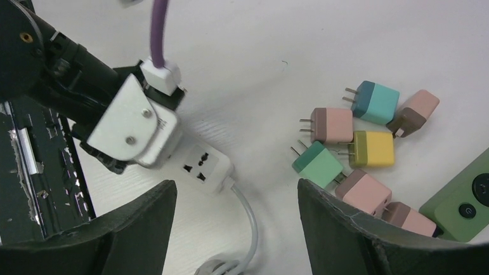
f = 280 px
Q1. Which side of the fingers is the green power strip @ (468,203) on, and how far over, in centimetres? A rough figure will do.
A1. right: 25

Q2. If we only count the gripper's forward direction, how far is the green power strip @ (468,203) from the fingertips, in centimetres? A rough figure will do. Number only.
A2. 6

